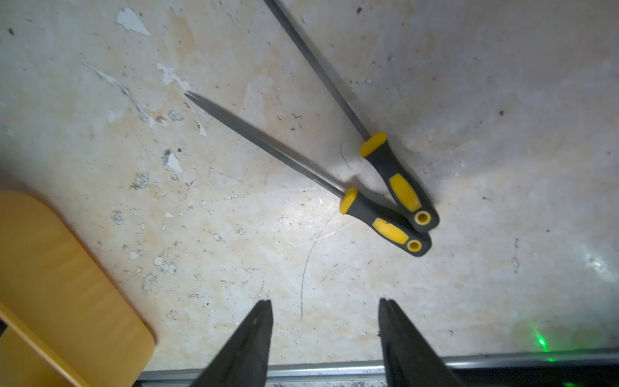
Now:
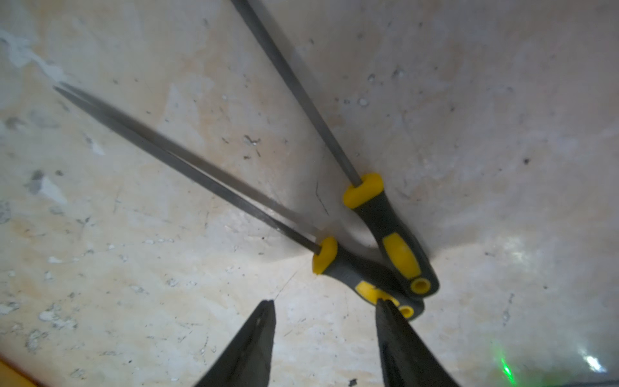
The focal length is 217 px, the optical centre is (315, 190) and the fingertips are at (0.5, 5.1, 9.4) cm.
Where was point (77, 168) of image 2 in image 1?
[190, 146]
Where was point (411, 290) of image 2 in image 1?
[415, 221]
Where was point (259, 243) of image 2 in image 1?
[301, 195]
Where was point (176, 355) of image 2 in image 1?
[240, 299]
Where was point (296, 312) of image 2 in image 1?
[330, 257]
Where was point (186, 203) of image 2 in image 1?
[253, 166]
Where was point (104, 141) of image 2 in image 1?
[207, 125]
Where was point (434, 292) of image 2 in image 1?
[437, 225]
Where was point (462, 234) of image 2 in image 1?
[459, 180]
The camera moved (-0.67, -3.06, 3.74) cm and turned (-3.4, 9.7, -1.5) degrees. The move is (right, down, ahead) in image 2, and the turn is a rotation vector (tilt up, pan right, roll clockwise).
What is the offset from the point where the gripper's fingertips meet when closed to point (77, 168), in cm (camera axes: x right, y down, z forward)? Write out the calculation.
In image 1: (190, 146)
Lens distortion: small
Without the rotation = (190, 146) rotated by (3.4, -9.7, 1.5) degrees = (134, 122)
Disparity in x = 134 − 77 = 57 px
Pixels from centre = 134 − 315 = -181 px
Depth = (focal length × move right − pixels from centre × move ahead) ÷ disparity = (217 × (-0.67) − (-181) × 3.74) ÷ 57 = (-145.39 − (-676.94)) ÷ 57 = 531.55 ÷ 57 = 9.3 cm
Right of the camera = (x − centre x) × depth ÷ focal length = (77 − 315) × 9.3 ÷ 217 = -10.2 cm
Down from the camera = (y − centre y) × depth ÷ focal length = (168 − 190) × 9.3 ÷ 217 = -0.9 cm
Offset = (right, down, depth) − fingertips = (-10.2, -0.9, 9.3) − (0.5, 5.1, 9.4) = (-10.7, -6.0, -0.1) cm
If I closed now, would that point be between the fingertips? no
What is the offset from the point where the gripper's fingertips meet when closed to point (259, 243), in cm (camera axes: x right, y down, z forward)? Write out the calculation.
In image 1: (301, 195)
Lens distortion: small
Without the rotation = (301, 195) rotated by (3.4, -9.7, 1.5) degrees = (263, 181)
Disparity in y = 181 − 243 = -62 px
Pixels from centre = 181 − 190 = -9 px
Depth = (focal length × move down − pixels from centre × move ahead) ÷ disparity = (217 × (-3.06) − (-9) × 3.74) ÷ (-62) = (-664.02 − (-33.66)) ÷ (-62) = -630.36 ÷ (-62) = 10.2 cm
Right of the camera ≈ -2.6 cm
Down from the camera ≈ 2.3 cm
Offset = (right, down, depth) − fingertips = (-2.6, 2.3, 10.2) − (0.5, 5.1, 9.4) = (-3.1, -2.8, 0.8) cm
If I closed now, would that point be between the fingertips? no
